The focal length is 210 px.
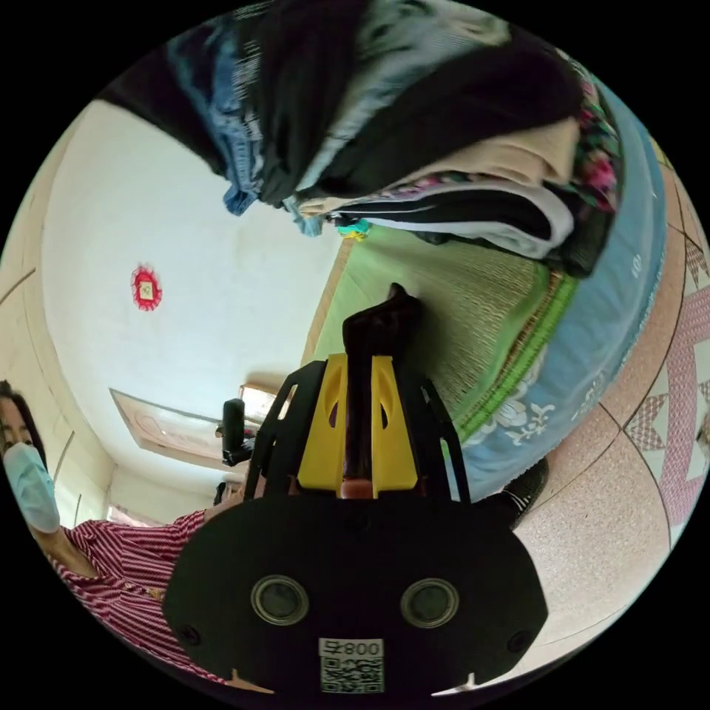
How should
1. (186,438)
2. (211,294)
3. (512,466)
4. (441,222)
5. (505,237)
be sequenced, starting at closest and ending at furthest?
1. (505,237)
2. (441,222)
3. (512,466)
4. (211,294)
5. (186,438)

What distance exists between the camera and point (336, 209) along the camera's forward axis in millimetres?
362

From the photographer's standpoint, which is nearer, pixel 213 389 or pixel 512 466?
pixel 512 466

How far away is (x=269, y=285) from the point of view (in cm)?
124.5

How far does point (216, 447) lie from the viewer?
2.195 meters

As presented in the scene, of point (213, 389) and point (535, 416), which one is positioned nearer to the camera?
point (535, 416)

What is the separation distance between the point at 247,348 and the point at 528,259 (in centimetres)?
165.1

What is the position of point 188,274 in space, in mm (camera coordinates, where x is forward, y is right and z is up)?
(1039, -1122, 578)

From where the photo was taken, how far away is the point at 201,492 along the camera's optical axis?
2.897 metres

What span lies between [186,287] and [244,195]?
1182 millimetres

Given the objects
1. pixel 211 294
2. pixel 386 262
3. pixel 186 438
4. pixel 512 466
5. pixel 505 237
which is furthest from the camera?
pixel 186 438

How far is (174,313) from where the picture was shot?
114.6 centimetres

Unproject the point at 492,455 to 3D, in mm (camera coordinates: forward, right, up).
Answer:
(256, 201, -141)

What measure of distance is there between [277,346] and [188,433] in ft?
5.914

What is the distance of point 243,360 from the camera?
1503 mm

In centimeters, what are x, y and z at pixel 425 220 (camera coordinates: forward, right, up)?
(22.2, 8.5, 18.0)

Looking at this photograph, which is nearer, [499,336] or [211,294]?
[499,336]

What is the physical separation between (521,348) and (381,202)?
0.273 meters

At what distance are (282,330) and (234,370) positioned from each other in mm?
565

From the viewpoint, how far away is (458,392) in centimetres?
26.3

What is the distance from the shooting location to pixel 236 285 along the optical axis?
1181 mm

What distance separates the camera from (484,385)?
0.228m

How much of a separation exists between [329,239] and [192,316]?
1.102 meters
